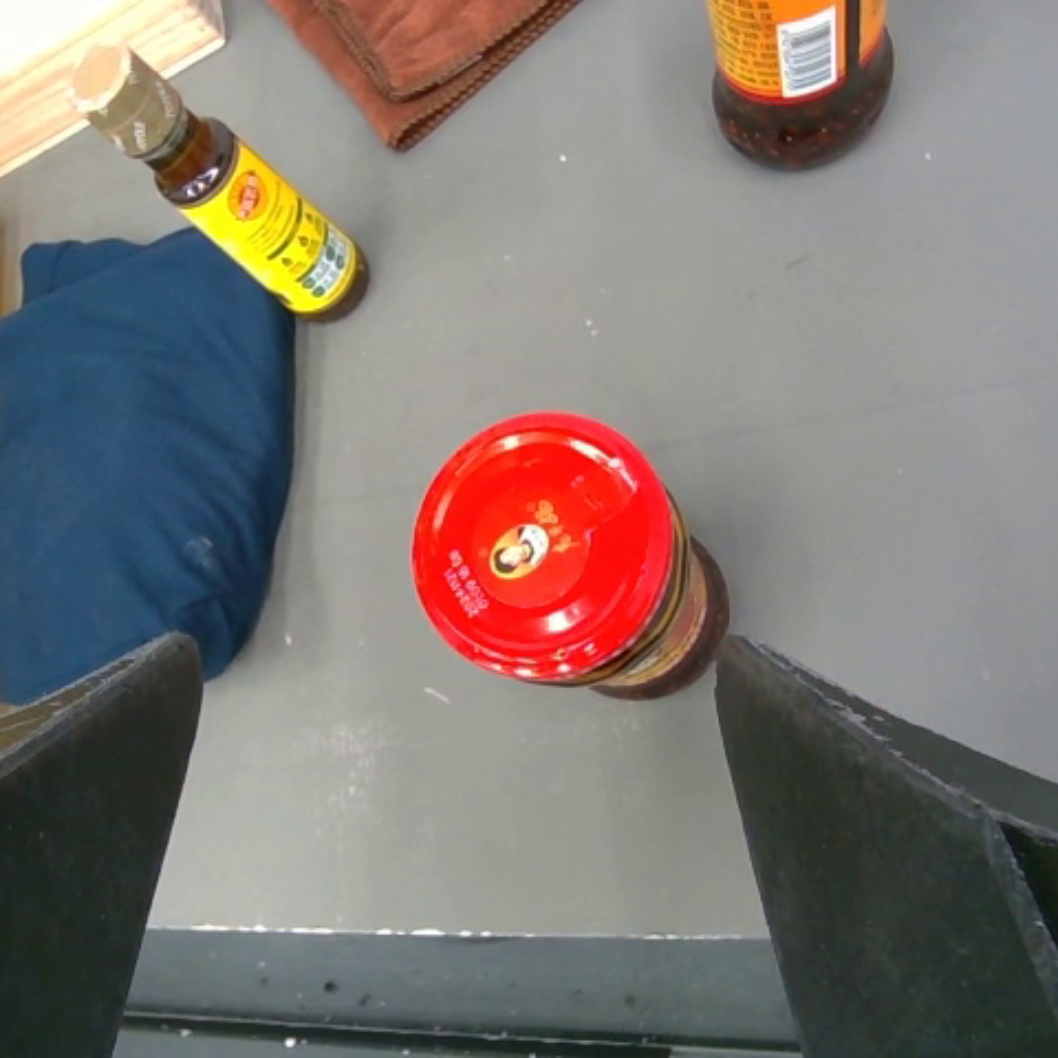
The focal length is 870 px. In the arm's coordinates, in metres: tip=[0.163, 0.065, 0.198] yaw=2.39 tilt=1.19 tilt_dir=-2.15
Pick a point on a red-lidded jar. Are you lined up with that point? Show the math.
Red-lidded jar: at (563, 574)
Where the gripper would land if lowered straight down: (562, 689)
Error right in the image ≈ 0.003 m
Error up in the image ≈ 0.026 m
Image right, in the arm's axes = (cos(yaw), sin(yaw)) = (cos(2.39), sin(2.39)) = (-0.731, 0.683)
Image up, in the arm's axes = (-sin(yaw), cos(yaw)) = (-0.683, -0.731)
Move = error right × image right + error up × image up = 0.003 × (-0.731, 0.683) + 0.026 × (-0.683, -0.731) = (-0.020, -0.017) m
Goal = tip + move = (0.163, 0.065) + (-0.020, -0.017) = (0.143, 0.048) m
Distance to move = √((-0.020)² + (-0.017)²) = 0.026 m
Lined up (within 0.02 m)? 0.026 ≥ 0.02, so no
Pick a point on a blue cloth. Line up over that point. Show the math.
Blue cloth: at (137, 428)
Where the gripper would land if lowered straight down: (562, 689)
Error right in the image ≈ -0.223 m
Error up in the image ≈ 0.133 m
Image right, in the arm's axes = (cos(yaw), sin(yaw)) = (cos(2.39), sin(2.39)) = (-0.731, 0.683)
Image up, in the arm's axes = (-sin(yaw), cos(yaw)) = (-0.683, -0.731)
Move = error right × image right + error up × image up = -0.223 × (-0.731, 0.683) + 0.133 × (-0.683, -0.731) = (0.072, -0.250) m
Goal = tip + move = (0.163, 0.065) + (0.072, -0.250) = (0.235, -0.185) m
Distance to move = √(0.072² + (-0.250)²) = 0.260 m
Already lined up (within 0.02 m)? 0.260 ≥ 0.02, so no
